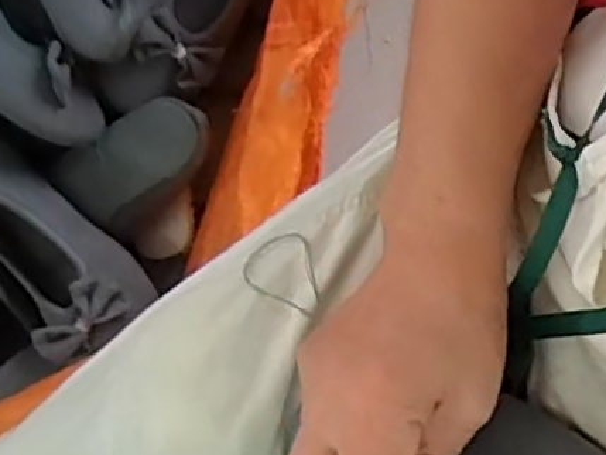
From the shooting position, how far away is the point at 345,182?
1.441ft

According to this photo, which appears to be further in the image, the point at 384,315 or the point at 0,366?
the point at 0,366

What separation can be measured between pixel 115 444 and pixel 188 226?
383 millimetres

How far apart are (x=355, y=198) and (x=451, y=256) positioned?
0.113m

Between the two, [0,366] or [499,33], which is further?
[0,366]

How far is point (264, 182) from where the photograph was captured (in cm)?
61.0

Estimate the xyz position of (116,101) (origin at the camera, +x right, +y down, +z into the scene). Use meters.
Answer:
(-0.156, -0.107, 0.701)

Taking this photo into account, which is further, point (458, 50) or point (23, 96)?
point (23, 96)

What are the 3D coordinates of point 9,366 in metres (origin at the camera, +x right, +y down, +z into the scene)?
(-0.236, 0.111, 0.698)

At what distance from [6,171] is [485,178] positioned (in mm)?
479

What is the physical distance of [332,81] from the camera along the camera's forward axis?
59.8 cm

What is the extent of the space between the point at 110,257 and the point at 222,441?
1.022ft

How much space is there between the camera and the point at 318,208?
43.2cm

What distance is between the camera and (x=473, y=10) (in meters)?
0.338

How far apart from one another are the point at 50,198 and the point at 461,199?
451 mm

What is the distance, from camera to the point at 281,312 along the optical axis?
39.9cm

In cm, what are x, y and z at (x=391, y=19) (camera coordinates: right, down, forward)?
(10.6, -24.9, 96.3)

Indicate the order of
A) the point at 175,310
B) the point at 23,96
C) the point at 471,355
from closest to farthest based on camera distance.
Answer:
the point at 471,355 → the point at 175,310 → the point at 23,96

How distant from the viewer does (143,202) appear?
2.292ft

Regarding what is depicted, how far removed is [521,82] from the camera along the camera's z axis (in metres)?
0.334

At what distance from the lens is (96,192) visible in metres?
0.704

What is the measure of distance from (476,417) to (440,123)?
0.117m

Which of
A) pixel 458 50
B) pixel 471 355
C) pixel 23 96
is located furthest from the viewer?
pixel 23 96
